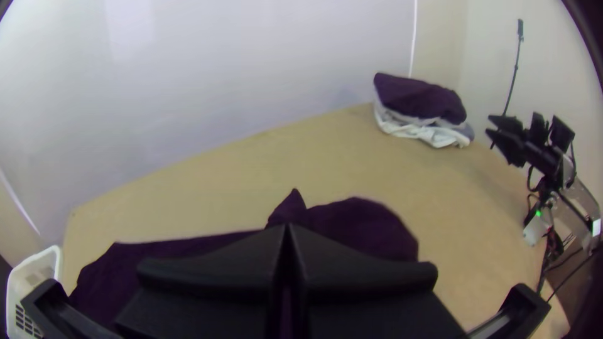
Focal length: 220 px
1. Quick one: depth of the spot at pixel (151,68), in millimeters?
434 mm.
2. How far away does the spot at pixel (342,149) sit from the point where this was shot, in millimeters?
497 mm.
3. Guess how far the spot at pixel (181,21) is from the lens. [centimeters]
40.5 cm.
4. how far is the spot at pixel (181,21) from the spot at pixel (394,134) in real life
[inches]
25.5 in.
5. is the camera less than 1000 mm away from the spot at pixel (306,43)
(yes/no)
Yes.
